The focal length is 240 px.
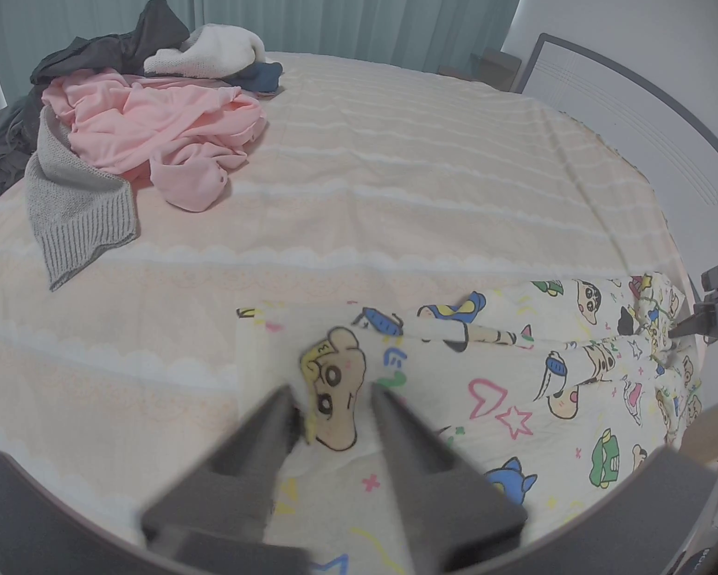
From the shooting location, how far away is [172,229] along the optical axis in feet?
0.474

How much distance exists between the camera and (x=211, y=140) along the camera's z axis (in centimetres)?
16.7

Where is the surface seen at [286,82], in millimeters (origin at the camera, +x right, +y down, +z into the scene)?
(-142, -426, 380)

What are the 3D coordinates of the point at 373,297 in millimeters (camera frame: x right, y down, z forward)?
(9, 6, 152)

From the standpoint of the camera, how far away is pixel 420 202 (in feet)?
0.713

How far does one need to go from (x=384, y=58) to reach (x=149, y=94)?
1406 mm

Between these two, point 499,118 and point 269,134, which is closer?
point 269,134

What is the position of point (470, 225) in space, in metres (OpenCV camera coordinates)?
(0.108, -0.057, 0.216)

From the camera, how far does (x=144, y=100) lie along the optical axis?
0.427ft

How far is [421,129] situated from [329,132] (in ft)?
0.555

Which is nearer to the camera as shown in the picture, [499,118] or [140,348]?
[140,348]

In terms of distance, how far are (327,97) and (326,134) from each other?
173 millimetres

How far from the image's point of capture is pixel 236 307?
0.129 meters

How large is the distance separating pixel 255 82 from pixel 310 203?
288mm

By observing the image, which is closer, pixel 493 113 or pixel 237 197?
pixel 237 197

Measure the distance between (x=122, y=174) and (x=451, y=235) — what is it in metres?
0.294

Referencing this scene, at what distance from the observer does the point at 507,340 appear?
0.116 meters

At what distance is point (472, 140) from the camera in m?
0.370

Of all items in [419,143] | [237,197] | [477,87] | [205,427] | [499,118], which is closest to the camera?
[205,427]

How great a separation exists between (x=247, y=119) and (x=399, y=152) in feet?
0.597

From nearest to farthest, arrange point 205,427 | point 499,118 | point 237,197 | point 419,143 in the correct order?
point 205,427, point 237,197, point 419,143, point 499,118

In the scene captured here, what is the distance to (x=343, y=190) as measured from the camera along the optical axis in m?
0.203

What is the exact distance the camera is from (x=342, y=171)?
8.66 inches
